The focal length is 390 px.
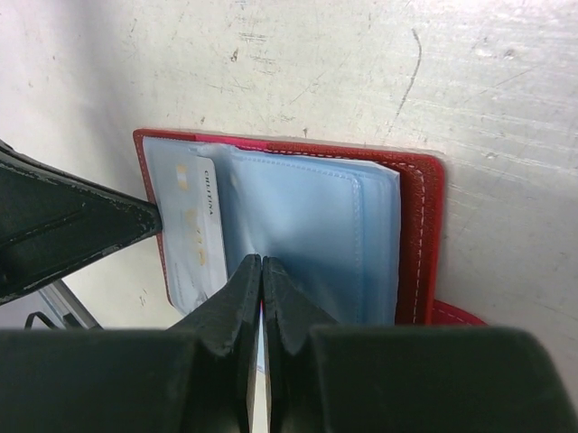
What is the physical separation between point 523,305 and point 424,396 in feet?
0.263

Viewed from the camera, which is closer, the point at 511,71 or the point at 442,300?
the point at 511,71

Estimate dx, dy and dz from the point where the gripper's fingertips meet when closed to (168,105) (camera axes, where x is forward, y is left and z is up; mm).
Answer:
(24, 43, 68)

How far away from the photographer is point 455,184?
0.320 ft

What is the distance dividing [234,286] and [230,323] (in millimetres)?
26

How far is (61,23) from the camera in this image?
8.71 inches

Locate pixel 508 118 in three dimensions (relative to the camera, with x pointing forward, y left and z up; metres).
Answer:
(0.085, -0.046, 0.021)

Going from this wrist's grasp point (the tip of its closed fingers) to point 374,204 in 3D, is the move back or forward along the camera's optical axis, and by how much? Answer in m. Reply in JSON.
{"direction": "back", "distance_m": 0.044}

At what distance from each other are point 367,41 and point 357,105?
0.016m

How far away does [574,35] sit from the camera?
7.3 centimetres

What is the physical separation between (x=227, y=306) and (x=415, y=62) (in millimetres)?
73

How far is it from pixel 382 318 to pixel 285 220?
4.3 cm

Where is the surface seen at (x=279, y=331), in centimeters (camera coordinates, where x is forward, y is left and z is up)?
(7.9, 0.2, -2.3)

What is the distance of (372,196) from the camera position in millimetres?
105

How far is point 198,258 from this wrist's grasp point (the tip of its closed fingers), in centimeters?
4.5

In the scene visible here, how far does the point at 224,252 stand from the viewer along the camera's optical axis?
16.4 centimetres

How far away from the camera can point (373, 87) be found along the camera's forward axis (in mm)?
103

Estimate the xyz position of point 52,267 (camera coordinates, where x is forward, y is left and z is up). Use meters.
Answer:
(0.177, 0.111, -0.024)

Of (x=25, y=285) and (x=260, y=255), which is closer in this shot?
(x=260, y=255)

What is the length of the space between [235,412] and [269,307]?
0.038 m

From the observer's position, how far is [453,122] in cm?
9.3

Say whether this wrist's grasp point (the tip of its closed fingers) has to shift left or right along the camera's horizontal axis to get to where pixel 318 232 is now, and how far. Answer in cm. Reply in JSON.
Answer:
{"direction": "right", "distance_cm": 2.0}

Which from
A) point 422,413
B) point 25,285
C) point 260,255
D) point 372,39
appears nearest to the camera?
point 422,413

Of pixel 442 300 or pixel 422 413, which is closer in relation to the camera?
pixel 422 413

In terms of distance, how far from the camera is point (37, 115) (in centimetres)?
31.0

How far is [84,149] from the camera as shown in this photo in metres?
0.261

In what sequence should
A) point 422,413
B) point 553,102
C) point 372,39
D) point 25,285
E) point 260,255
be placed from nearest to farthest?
point 422,413, point 553,102, point 372,39, point 260,255, point 25,285
